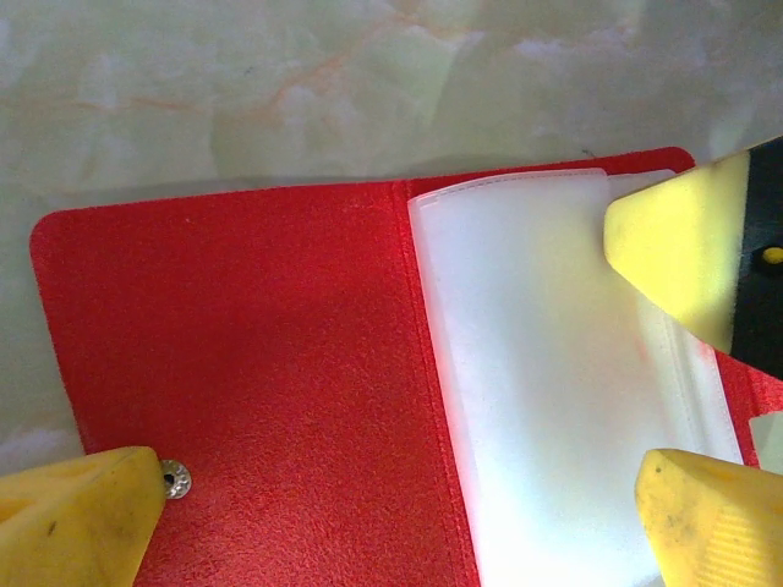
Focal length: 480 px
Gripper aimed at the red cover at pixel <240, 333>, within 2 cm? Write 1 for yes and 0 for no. 0
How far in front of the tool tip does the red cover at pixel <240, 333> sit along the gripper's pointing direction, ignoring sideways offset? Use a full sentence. In the pointing direction, the distance still to close between the jaws and the red cover at pixel <240, 333> is 1.4 cm.
